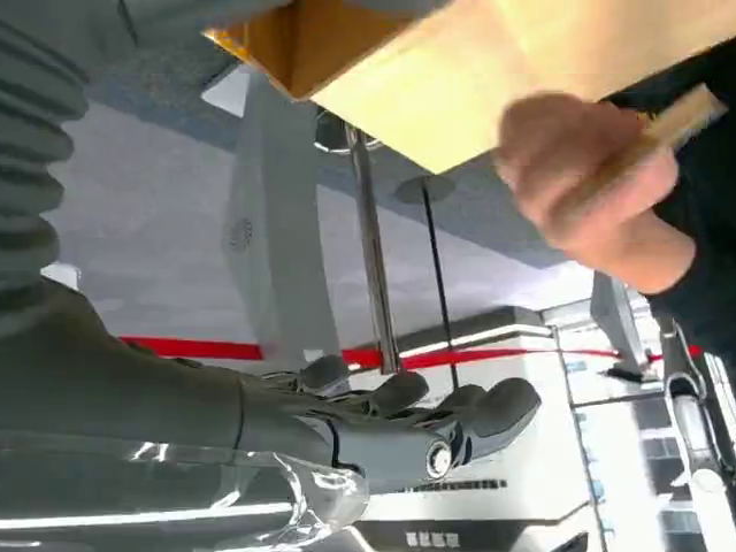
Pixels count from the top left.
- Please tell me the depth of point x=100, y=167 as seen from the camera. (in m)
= 1.88
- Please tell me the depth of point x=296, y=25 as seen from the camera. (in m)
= 0.26
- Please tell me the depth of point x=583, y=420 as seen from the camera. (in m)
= 4.87
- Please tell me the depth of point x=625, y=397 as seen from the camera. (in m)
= 4.70
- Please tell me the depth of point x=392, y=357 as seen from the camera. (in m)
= 1.51
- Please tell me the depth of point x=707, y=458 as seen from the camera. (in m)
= 1.44
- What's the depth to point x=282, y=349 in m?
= 1.16
